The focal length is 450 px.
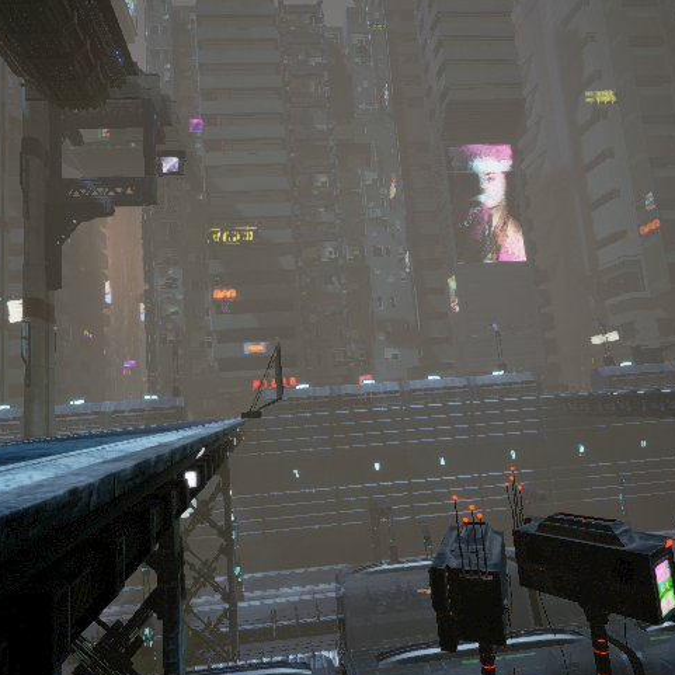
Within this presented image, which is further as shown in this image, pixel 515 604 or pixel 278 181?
pixel 278 181

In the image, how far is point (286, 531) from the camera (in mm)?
34444

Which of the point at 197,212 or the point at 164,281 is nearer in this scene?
the point at 164,281

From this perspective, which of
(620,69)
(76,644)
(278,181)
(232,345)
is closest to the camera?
(76,644)

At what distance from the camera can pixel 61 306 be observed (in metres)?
47.9

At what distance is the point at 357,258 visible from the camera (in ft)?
173

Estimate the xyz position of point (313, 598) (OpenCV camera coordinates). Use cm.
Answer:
(-163, 1715, 2865)

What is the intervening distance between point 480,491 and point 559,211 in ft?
192

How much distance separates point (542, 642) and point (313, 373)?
37461 mm

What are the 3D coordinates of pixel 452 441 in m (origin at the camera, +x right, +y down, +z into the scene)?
(9.39, 8.69, 37.80)

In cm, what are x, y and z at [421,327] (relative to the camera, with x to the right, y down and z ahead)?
(969, -104, 5402)

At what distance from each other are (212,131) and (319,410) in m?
33.1

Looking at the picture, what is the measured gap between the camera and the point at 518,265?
53.9 metres

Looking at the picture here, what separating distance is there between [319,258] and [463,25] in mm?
31262

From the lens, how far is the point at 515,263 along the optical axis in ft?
177

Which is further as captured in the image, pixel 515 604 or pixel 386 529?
pixel 386 529

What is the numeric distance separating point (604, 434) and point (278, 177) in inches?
1575

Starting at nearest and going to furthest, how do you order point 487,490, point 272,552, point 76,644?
point 76,644
point 272,552
point 487,490

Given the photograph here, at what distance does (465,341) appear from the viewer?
168ft

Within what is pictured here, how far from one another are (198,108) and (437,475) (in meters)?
47.8

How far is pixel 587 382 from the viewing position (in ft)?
243

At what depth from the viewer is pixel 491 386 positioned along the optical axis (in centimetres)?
3977

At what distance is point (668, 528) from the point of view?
39.8 metres
